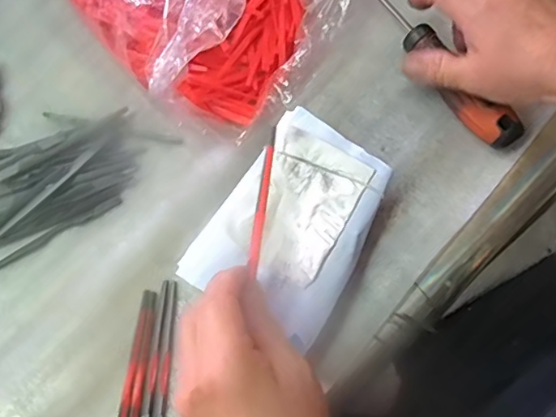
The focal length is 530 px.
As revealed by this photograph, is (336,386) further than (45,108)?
No

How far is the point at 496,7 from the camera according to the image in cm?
31.8

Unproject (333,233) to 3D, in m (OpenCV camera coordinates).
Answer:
(0.034, 0.015, 0.321)

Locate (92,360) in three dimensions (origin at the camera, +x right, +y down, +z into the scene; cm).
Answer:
(-11.9, 9.8, 34.0)

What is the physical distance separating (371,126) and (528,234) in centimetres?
15.0

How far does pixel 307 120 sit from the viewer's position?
0.343 meters

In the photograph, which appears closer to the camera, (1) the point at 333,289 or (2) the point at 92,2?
(1) the point at 333,289

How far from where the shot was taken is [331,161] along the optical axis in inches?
13.16

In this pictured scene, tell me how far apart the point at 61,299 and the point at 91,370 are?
5.1 cm

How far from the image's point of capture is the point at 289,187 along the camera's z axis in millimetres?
331

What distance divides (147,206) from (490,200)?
242 mm

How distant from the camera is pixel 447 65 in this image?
34.2 cm

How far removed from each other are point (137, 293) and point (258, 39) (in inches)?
8.03

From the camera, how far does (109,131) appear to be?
38.2 cm

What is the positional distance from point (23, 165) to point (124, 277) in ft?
0.354

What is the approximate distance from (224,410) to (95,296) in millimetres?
159

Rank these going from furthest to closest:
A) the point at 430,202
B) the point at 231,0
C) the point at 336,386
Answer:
the point at 430,202, the point at 336,386, the point at 231,0

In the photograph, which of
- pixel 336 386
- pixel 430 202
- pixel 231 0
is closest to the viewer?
pixel 231 0

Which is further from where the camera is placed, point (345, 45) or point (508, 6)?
point (345, 45)

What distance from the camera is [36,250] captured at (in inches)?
14.36

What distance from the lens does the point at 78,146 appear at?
0.375 metres

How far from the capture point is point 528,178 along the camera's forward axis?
0.381m

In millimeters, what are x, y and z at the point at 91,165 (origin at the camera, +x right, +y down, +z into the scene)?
(-133, -31, 375)
